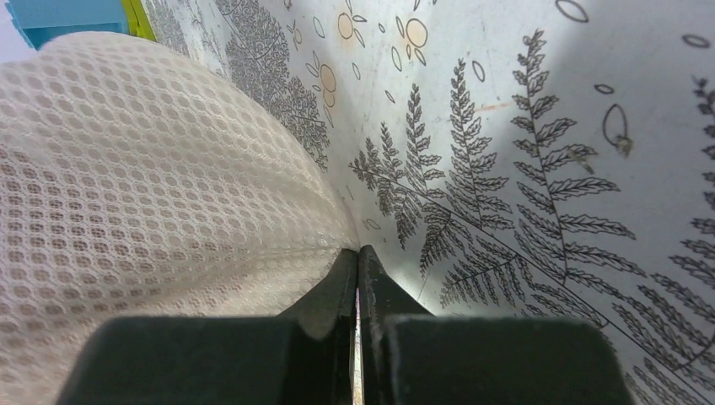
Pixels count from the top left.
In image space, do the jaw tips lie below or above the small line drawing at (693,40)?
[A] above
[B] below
B

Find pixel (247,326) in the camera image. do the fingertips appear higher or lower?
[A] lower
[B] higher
B

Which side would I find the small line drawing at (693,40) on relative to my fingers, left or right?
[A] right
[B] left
A

